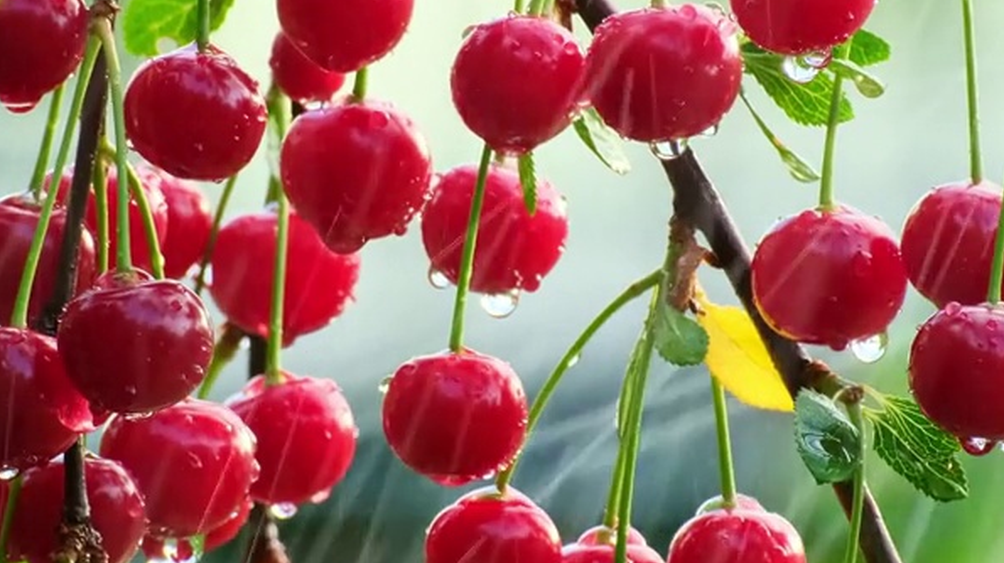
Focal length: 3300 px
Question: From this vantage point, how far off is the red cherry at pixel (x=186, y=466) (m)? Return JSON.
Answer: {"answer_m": 0.432}

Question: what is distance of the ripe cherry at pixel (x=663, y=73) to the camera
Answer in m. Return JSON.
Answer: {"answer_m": 0.423}

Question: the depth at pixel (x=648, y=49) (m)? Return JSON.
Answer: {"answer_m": 0.423}

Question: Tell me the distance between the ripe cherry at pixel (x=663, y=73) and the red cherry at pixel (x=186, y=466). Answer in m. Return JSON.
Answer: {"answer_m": 0.081}

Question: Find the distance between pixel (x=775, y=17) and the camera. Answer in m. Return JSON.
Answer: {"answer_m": 0.435}

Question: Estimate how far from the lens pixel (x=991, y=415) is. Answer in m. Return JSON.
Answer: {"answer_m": 0.416}

